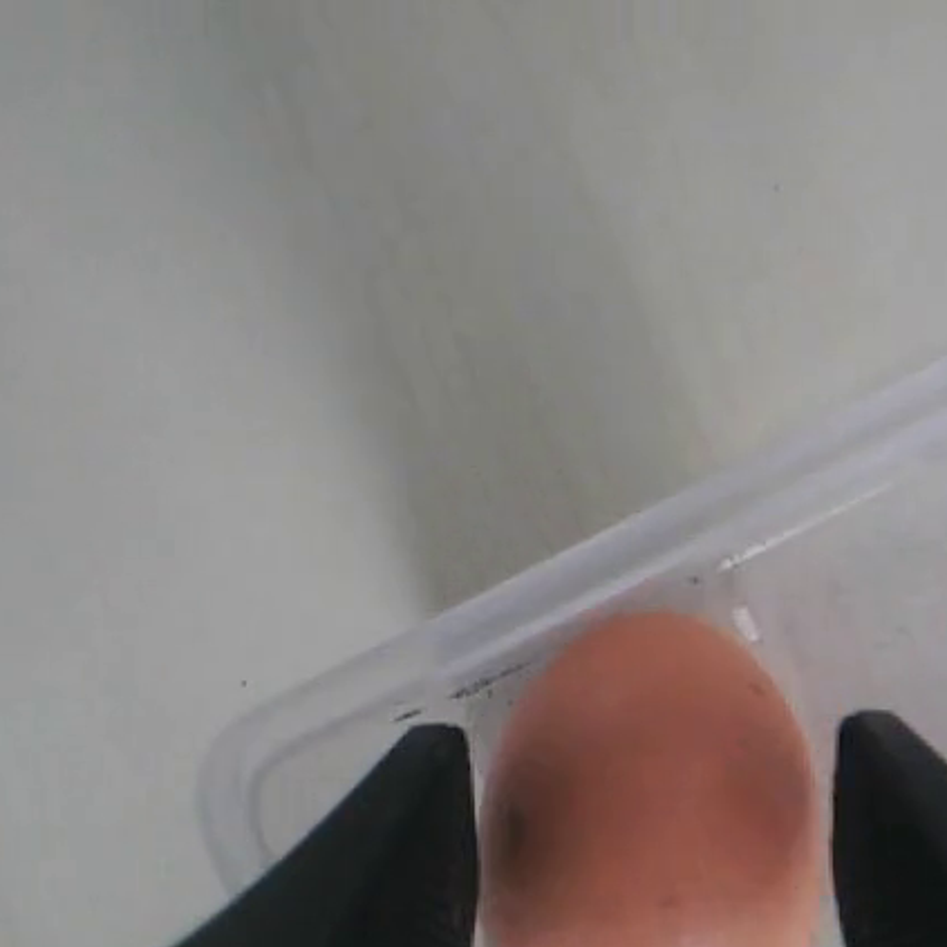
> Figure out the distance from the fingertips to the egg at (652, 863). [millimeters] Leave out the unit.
8
